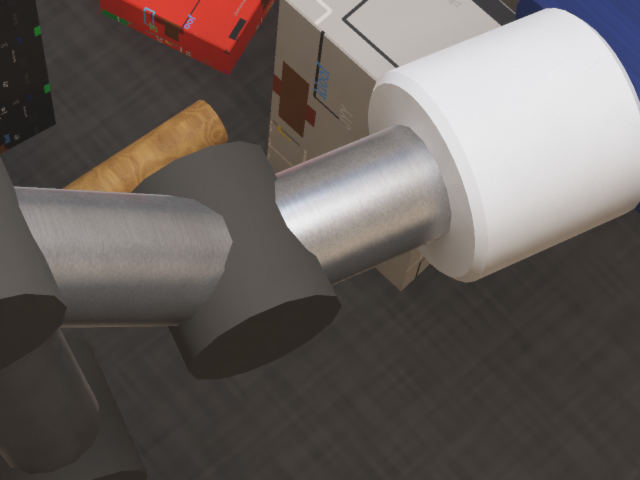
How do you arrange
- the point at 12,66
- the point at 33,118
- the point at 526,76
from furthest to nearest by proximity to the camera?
the point at 33,118 → the point at 12,66 → the point at 526,76

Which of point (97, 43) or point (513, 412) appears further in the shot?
point (97, 43)

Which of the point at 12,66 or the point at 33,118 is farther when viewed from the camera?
the point at 33,118

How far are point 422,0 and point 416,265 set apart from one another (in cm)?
15.7

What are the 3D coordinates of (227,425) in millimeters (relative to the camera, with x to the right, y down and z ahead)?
(-43, 87, 827)

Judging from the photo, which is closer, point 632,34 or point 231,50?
point 632,34

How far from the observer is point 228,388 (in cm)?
83.4

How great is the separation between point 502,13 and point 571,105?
0.606 ft

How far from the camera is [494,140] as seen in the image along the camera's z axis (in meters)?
0.545

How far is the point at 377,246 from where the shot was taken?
55.5cm

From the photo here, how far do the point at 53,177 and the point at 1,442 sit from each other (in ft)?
0.963

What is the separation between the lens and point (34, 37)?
798mm

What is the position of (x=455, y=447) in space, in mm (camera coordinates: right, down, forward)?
(64, 98, 829)

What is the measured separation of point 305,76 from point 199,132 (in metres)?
0.108

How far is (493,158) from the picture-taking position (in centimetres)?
54.5

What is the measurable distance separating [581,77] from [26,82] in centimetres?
35.0

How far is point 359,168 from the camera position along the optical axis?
553 mm

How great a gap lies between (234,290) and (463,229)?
0.081m

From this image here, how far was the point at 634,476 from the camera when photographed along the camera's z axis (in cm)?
82.9

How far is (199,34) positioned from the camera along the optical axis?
0.879m

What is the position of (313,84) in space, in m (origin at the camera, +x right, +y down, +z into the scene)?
(-0.003, -0.068, 0.766)

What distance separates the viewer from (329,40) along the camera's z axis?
2.371 feet

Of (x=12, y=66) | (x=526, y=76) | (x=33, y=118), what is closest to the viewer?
(x=526, y=76)
